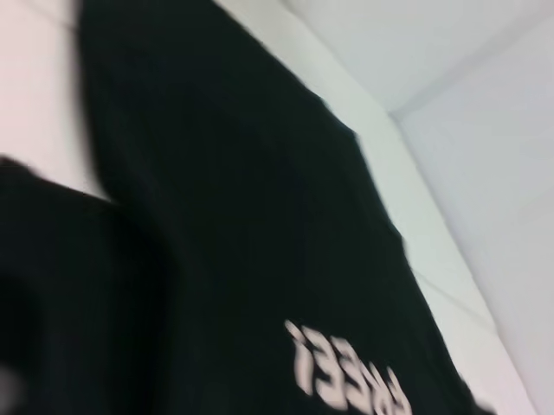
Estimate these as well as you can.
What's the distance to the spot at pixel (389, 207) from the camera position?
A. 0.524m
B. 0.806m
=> B
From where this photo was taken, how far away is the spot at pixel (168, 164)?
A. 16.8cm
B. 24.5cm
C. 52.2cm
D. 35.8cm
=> D
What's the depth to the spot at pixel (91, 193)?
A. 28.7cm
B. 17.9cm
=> A
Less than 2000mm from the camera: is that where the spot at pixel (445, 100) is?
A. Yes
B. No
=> A
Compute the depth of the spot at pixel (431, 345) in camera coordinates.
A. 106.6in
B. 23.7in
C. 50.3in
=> B
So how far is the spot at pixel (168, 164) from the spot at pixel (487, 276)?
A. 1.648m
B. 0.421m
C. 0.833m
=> C
